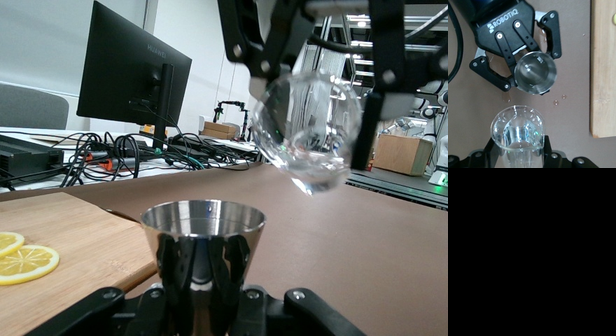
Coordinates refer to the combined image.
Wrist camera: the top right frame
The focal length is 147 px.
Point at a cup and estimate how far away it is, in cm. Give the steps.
Position in the image: (534, 72)
Endpoints: (535, 51), (535, 94)
Size in pixels = 94 - 51 = 43 px
Actual size ≈ 4.6 cm
Depth = focal length * actual size / size in pixels = 147 * 4.6 / 43 = 15.7 cm
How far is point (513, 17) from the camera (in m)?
0.140
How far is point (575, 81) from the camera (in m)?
0.310
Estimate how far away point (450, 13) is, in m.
0.229
